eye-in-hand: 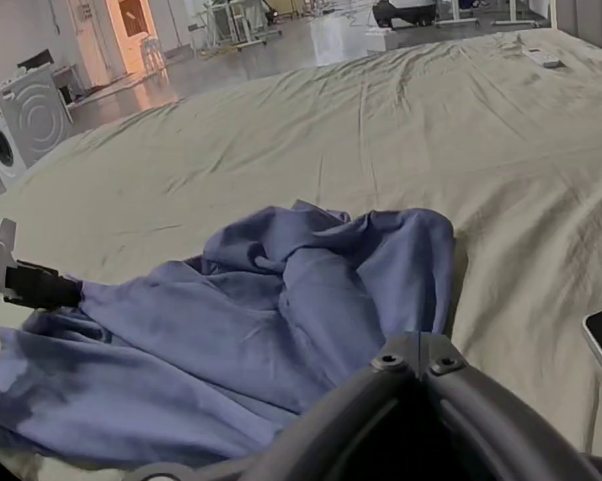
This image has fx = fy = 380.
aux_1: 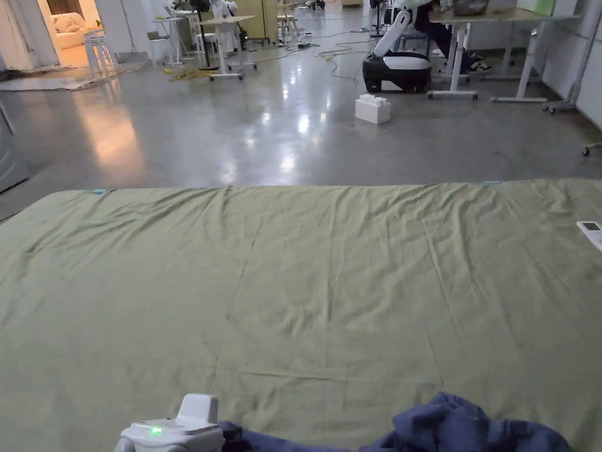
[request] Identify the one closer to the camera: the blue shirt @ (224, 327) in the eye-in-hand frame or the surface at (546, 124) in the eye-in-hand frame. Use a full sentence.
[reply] Of the two, the blue shirt @ (224, 327) in the eye-in-hand frame and the surface at (546, 124) in the eye-in-hand frame, the one nearest the camera is the blue shirt @ (224, 327) in the eye-in-hand frame.
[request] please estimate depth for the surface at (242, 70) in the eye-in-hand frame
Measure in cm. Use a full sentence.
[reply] The estimated depth of the surface at (242, 70) in the eye-in-hand frame from the camera is 401.4 cm.
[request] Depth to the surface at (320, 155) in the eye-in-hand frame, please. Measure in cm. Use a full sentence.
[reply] The surface at (320, 155) in the eye-in-hand frame appears at a camera distance of 56.9 cm.
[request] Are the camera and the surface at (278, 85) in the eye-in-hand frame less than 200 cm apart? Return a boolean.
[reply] True
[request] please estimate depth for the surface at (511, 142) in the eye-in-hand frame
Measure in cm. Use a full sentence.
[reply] The surface at (511, 142) in the eye-in-hand frame has a depth from the camera of 43.9 cm.
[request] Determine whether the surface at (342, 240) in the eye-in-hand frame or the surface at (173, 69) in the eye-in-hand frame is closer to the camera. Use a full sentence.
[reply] Looking at the surface at (342, 240) in the eye-in-hand frame and the surface at (173, 69) in the eye-in-hand frame, the camera sits closer to the surface at (342, 240) in the eye-in-hand frame.
